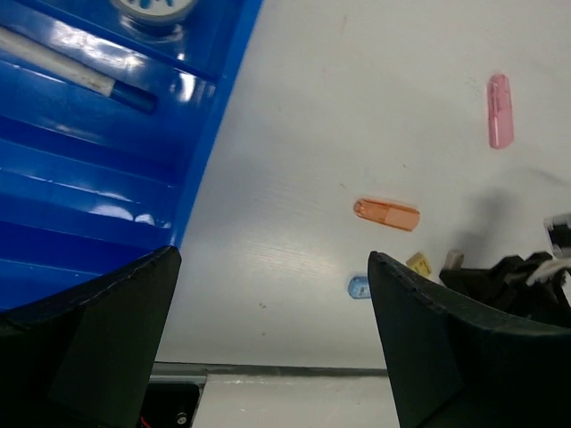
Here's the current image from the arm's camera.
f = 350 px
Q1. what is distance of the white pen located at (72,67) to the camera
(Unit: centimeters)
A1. About 24.2 cm.

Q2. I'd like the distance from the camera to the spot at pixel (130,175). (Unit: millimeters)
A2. About 292 mm.

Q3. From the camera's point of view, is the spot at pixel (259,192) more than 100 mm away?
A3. Yes.

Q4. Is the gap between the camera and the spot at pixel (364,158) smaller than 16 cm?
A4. No.

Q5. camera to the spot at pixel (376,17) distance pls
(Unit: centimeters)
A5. About 31.9 cm.

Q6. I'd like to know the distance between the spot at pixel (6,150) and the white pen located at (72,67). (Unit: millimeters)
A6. About 83 mm.

